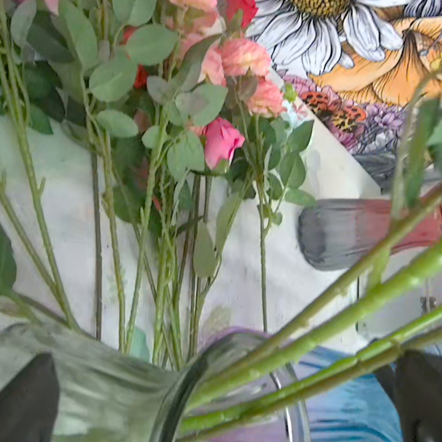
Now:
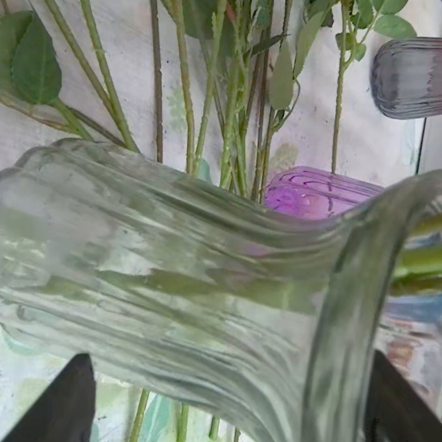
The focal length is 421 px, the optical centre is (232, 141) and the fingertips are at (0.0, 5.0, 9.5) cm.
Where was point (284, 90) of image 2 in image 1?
[207, 260]
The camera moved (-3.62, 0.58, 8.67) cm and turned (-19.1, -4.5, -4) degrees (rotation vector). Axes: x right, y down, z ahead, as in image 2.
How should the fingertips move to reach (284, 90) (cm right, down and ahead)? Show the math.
Same point in image 1: (207, 260)
Lens distortion: small
Without the rotation = (207, 260) rotated by (19.1, 4.5, 4) degrees = (238, 116)
Shift in x = 238 - 284 = -46 px
Pixels from centre = 238 - 232 = 6 px
Depth = (focal length * move right - pixels from centre * move ahead) / shift = (421 * (-3.62) - 6 * 8.67) / (-46) = (-1524.02 - 52.02) / (-46) = -1576.04 / (-46) = 34.3 cm
Right of the camera ≈ 4.2 cm
Down from the camera ≈ -3.8 cm
From the fingertips = (right, down, depth) - fingertips = (4.2, -3.8, 34.3) - (0.0, 5.0, 9.5) = (4.2, -8.8, 24.8) cm
Between the fingers? no
